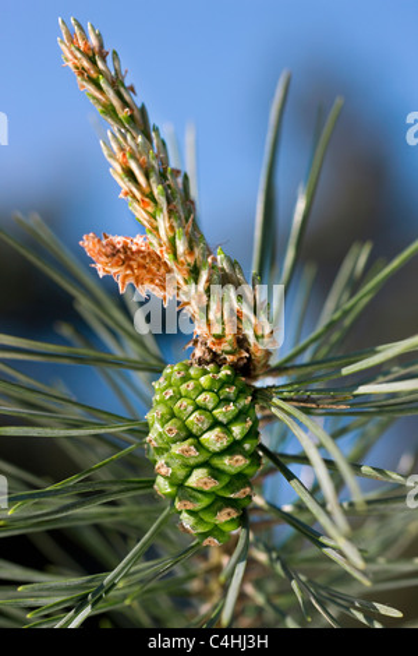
[INFO] measured depth of the conifer sprig at column 165, row 217: 0.161 meters.
[INFO] the green pine cone observed depth: 0.165 meters.
[INFO] the spot at pixel column 179, row 405 distance from lens: 0.166 meters.
[INFO] the spot at pixel column 206, row 385 distance to camera: 0.168 meters.
